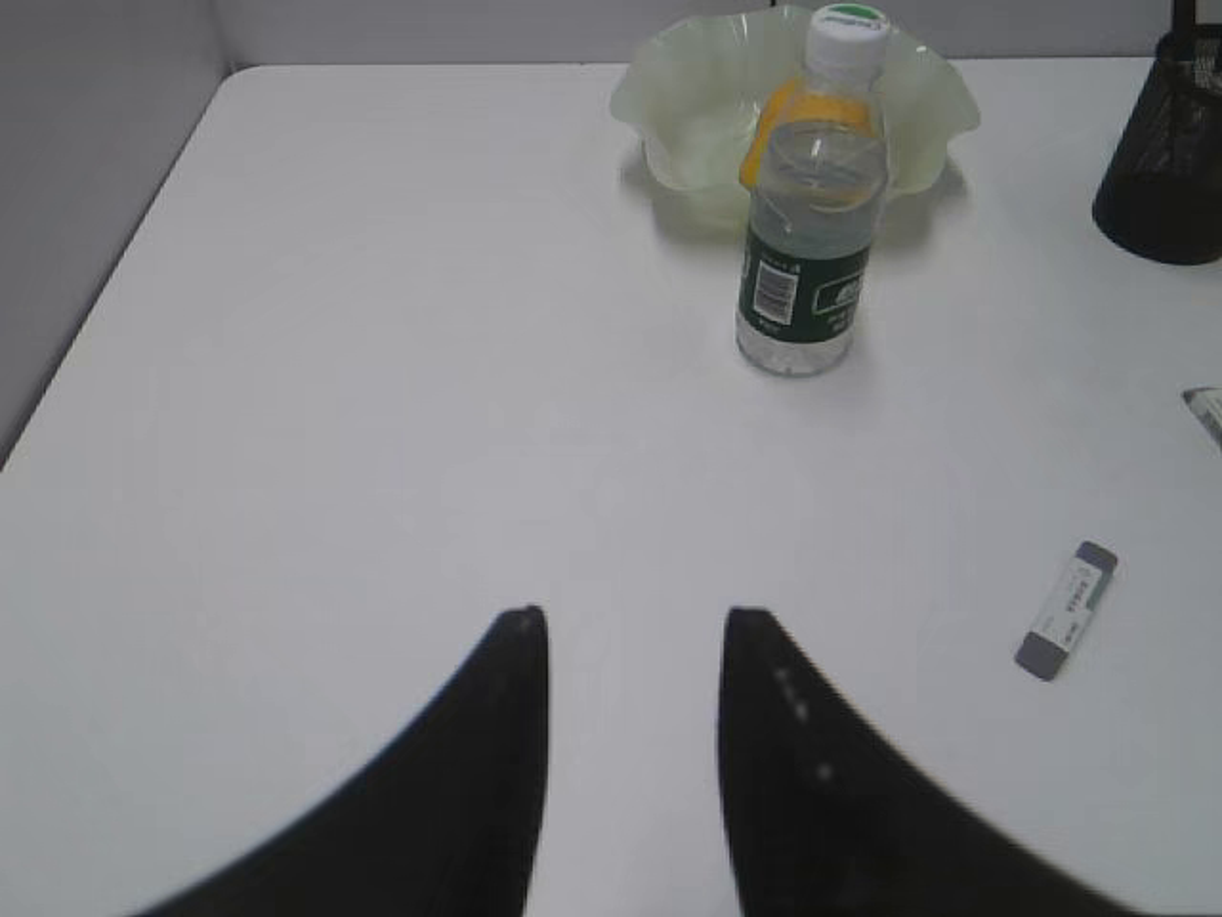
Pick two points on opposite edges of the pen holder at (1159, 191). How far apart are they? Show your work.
Physical span ≈ 10.8 cm
Edge pixels: (1157, 52), (1157, 258)
Span in the image = 258 − 52 = 206 px
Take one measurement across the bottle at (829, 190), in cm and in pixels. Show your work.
Physical span ≈ 5.4 cm
Edge pixels: (755, 182), (882, 196)
Span in the image = √((882 − 755)² + (196 − 182)²) = 128 px
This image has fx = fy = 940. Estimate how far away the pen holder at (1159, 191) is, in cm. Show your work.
Depth = focal length × physical span / span in the image = 940 × 10.8 / 206 = 49.3 cm
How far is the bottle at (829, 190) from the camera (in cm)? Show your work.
Depth = focal length × physical span / span in the image = 940 × 5.4 / 128 = 39.7 cm
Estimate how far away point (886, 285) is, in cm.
51.8
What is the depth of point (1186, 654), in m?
0.37
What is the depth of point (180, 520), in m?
0.42
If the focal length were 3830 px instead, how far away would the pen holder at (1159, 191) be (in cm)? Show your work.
Depth = focal length × physical span / span in the image = 3830 × 10.8 / 206 = 200.8 cm
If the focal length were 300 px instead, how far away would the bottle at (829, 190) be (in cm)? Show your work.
Depth = focal length × physical span / span in the image = 300 × 5.4 / 128 = 12.7 cm
